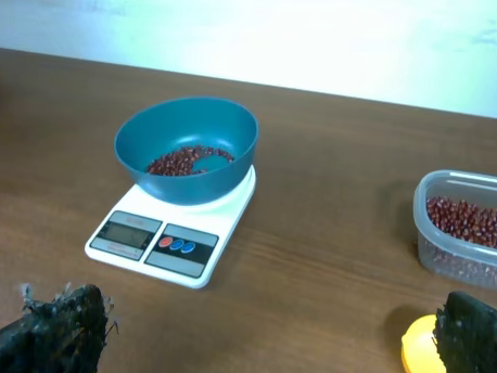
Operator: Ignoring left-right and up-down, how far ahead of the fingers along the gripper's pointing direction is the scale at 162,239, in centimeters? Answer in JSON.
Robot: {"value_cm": 26.6}
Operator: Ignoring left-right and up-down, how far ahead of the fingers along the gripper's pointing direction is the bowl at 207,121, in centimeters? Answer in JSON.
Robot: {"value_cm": 41.1}
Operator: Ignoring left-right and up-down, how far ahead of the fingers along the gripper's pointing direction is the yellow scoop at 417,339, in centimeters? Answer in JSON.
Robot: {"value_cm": 15.1}
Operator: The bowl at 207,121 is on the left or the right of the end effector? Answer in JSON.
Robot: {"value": "left"}
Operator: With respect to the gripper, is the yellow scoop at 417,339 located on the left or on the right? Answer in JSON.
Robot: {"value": "right"}
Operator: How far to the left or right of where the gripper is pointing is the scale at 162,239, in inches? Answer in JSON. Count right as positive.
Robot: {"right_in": -5.2}
